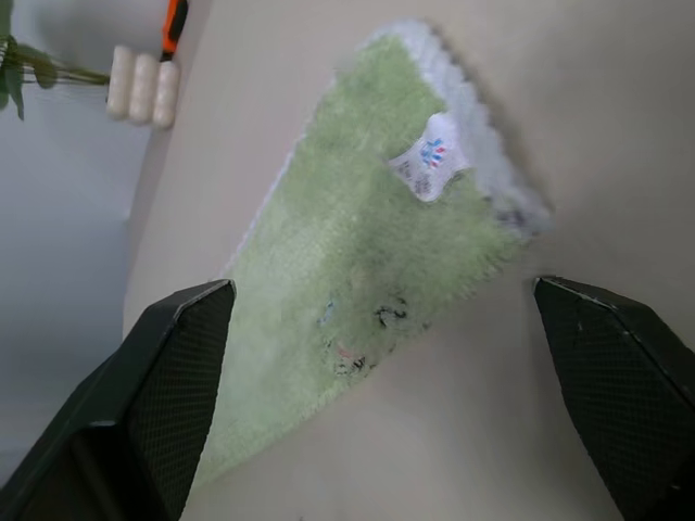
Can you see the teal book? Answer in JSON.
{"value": false}
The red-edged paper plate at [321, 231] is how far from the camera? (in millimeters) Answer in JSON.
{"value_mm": null}
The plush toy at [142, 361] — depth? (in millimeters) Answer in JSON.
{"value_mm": null}
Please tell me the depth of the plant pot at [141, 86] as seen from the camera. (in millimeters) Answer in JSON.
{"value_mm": 545}
